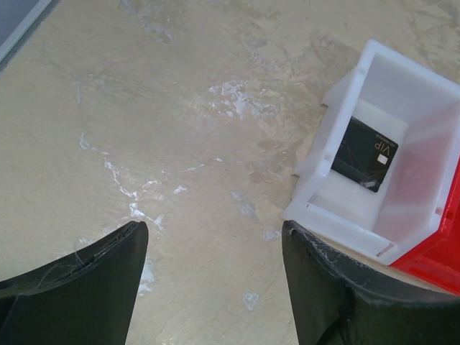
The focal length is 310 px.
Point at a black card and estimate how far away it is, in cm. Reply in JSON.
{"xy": [364, 153], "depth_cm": 34.5}
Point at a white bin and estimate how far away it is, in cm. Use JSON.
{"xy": [415, 97], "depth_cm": 31.7}
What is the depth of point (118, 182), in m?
0.31
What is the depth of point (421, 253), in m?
0.28
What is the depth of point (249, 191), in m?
0.33
